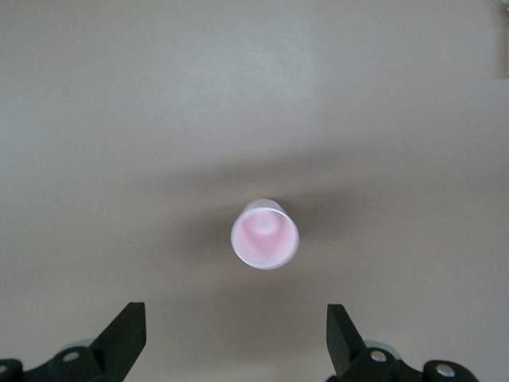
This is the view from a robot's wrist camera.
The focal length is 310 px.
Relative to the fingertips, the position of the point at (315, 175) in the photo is higher.
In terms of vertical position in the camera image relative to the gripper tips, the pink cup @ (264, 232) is further up.
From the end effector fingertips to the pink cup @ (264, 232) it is 26.8 cm.
